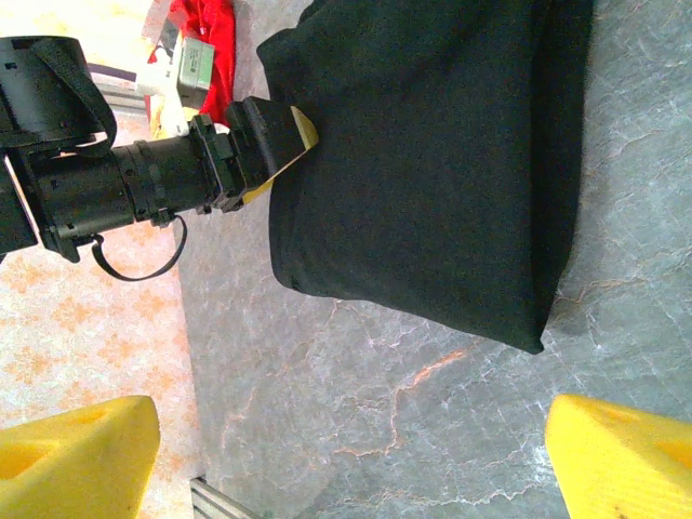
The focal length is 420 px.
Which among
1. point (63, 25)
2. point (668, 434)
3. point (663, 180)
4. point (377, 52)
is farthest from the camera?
point (63, 25)

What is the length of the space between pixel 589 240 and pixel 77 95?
11.88 inches

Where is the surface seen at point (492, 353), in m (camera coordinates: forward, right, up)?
(0.251, 0.084, -0.058)

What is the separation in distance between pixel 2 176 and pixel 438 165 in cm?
24.4

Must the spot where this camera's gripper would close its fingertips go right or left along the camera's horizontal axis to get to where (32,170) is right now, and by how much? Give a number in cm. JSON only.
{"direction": "left", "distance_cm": 18.9}

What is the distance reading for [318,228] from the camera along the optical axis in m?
0.314

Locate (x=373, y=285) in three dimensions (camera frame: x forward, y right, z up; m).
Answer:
(0.264, 0.014, -0.019)

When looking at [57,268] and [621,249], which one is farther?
[57,268]

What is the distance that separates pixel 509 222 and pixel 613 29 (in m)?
0.100

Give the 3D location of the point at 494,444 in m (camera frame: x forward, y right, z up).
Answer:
(0.253, 0.087, -0.114)

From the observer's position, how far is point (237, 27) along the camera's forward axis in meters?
0.492

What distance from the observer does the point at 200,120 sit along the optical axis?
0.988ft

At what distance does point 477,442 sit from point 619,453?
21.2 centimetres

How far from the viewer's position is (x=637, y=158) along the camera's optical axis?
18.6 centimetres

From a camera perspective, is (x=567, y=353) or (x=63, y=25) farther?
(x=63, y=25)

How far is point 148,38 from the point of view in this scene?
0.687 meters

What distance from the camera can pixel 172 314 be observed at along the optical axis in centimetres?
79.5

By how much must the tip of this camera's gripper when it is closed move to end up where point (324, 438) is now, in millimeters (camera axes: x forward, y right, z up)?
(305, -25, -138)

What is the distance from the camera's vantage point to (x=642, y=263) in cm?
18.7

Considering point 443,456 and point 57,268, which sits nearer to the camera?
point 443,456

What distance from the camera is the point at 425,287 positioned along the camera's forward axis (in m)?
0.231

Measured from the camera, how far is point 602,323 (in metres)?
0.201

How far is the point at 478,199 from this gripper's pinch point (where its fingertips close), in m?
0.140

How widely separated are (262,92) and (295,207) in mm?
179

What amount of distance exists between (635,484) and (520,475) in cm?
20.2

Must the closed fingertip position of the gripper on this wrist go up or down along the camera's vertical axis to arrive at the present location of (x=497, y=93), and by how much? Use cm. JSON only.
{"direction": "up", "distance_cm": 10.9}

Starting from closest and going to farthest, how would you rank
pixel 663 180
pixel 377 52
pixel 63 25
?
1. pixel 663 180
2. pixel 377 52
3. pixel 63 25
